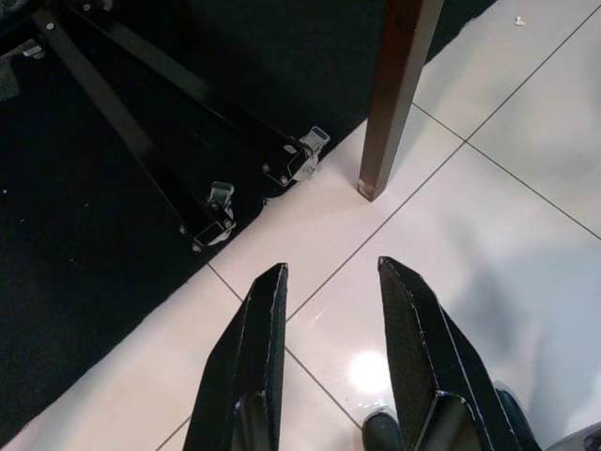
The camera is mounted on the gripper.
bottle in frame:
No.
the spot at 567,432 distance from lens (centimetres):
61.2
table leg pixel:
394,95
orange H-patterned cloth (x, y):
Orange H-patterned cloth not visible.
